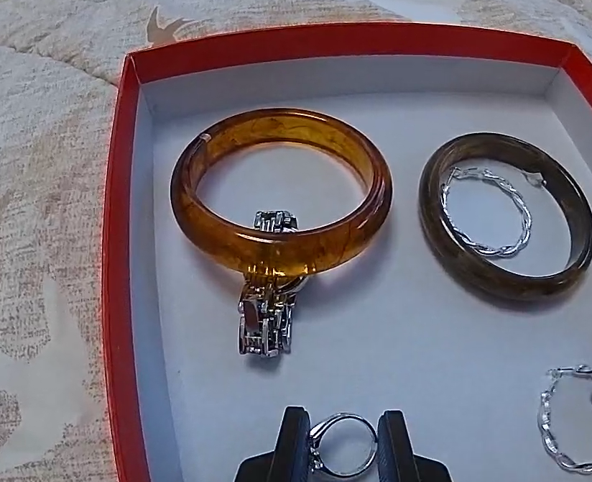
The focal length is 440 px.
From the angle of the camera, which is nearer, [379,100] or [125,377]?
[125,377]

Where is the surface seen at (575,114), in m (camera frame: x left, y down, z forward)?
(-0.134, -0.068, 0.182)

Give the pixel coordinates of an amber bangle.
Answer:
[282,194]

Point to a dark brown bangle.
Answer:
(509, 237)

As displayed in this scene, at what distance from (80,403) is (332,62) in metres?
0.15

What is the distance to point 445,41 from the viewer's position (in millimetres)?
171

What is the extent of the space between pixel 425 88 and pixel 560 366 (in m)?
0.13

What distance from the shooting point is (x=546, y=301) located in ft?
0.46

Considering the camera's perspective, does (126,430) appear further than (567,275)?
No

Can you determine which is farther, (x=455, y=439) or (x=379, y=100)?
(x=379, y=100)

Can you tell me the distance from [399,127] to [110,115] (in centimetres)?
12.4

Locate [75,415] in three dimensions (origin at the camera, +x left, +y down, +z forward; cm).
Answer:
(6.7, 4.8, 11.2)

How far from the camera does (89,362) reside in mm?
120

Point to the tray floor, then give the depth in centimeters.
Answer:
(577, 432), 11.5 centimeters

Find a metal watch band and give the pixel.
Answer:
(268,324)

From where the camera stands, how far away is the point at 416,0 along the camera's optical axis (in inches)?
9.24

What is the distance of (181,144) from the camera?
166mm

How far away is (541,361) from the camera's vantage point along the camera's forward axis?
0.423ft

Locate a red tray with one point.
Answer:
[117, 223]

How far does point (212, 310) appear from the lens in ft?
0.44

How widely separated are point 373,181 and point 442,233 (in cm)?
3.0

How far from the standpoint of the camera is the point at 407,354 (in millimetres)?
130
